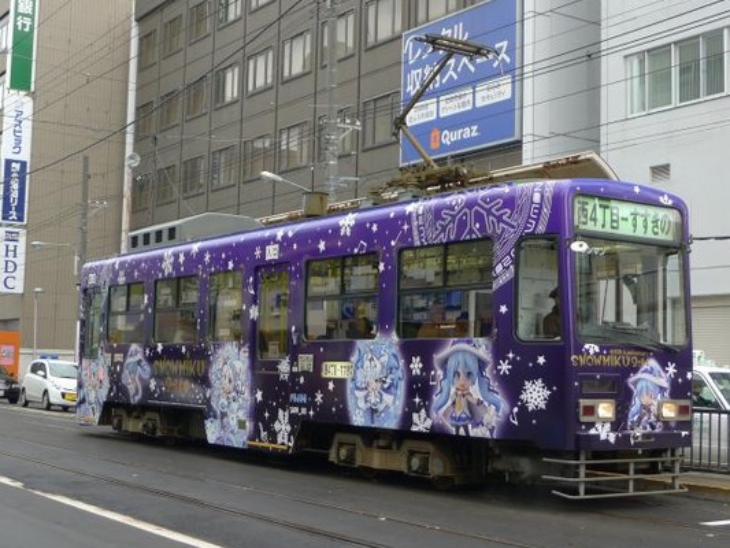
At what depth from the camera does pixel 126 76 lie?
186ft

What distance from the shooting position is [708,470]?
38.9 ft

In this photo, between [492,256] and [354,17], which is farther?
[354,17]

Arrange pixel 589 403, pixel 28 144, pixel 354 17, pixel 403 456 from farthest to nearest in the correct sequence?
pixel 28 144 → pixel 354 17 → pixel 403 456 → pixel 589 403

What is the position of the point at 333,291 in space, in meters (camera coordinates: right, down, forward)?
(-0.41, 0.22, 11.95)

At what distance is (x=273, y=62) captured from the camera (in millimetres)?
42579

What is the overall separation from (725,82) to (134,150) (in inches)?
1516

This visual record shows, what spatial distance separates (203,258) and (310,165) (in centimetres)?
2440

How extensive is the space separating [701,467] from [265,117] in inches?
1323

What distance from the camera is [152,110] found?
51979 mm

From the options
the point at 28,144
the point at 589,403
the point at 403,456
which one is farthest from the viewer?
the point at 28,144

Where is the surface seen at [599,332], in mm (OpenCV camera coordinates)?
(2419, 601, 9423)

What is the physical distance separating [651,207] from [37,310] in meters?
48.1

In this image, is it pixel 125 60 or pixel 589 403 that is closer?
pixel 589 403

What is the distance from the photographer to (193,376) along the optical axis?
47.9 ft

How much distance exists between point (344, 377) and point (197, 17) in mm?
41071

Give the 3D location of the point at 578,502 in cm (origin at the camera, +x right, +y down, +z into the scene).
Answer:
(242, 258, 1032)

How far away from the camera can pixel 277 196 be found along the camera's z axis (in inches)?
1621

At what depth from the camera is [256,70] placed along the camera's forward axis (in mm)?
43944

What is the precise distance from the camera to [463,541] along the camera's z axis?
779 centimetres

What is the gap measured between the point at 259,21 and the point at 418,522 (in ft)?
125

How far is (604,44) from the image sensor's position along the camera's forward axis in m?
27.5
